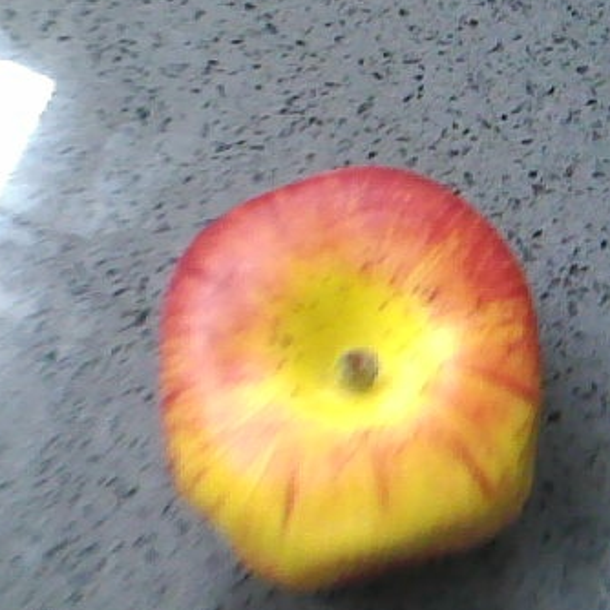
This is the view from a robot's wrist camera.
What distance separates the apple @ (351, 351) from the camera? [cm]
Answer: It's roughly 14 cm from the lens.
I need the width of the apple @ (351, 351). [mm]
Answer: roughly 63 mm
